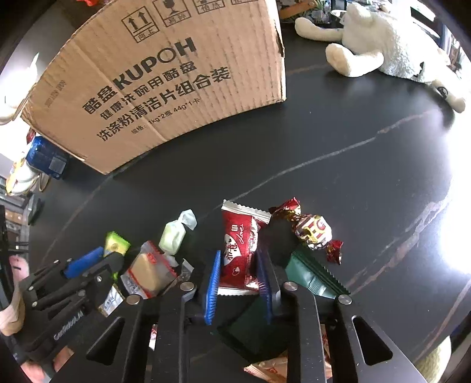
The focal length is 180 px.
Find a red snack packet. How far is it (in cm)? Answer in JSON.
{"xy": [241, 226], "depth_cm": 11.8}
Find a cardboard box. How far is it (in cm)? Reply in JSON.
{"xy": [147, 72], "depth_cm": 9.2}
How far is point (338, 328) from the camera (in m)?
0.05
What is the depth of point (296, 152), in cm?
14.1
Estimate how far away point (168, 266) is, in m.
0.13
